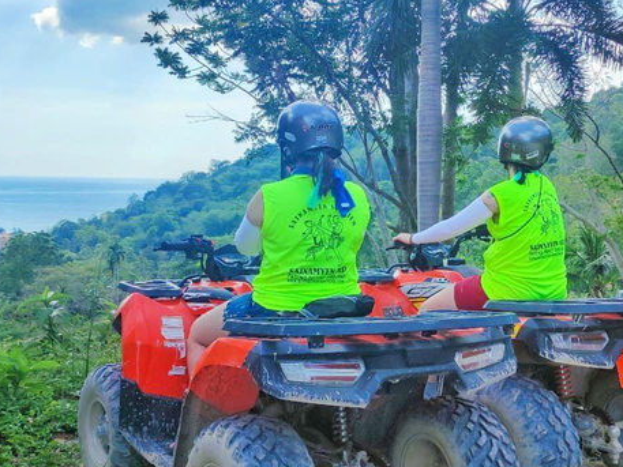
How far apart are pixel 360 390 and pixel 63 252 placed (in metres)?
30.4

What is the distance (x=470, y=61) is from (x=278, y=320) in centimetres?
1134

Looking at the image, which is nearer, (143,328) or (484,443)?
(484,443)

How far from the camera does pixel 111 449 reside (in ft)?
14.6

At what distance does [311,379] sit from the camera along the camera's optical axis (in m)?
2.95

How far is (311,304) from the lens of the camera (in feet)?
11.2

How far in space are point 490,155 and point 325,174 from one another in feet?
93.8

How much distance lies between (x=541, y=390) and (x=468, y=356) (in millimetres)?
953

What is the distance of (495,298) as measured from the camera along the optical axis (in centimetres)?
445

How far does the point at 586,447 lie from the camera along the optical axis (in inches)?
177

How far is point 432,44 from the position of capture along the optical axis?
38.4 ft

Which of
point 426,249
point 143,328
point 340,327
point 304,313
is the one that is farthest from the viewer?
point 426,249

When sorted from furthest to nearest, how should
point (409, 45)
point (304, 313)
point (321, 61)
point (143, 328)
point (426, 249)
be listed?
point (321, 61), point (409, 45), point (426, 249), point (143, 328), point (304, 313)

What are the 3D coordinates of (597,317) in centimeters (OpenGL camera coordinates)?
(158, -47, -410)

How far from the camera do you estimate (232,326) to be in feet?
10.3

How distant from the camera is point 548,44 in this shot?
44.4ft

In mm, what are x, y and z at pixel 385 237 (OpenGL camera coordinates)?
(1987, -104, -20093)

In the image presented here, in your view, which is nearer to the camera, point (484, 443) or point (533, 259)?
point (484, 443)

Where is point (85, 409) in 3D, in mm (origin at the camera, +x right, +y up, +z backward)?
(-1438, -1116, -4898)

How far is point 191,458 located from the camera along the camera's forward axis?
3.36m

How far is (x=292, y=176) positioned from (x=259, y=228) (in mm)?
300

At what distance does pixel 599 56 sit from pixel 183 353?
38.1ft

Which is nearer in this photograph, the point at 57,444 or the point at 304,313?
the point at 304,313
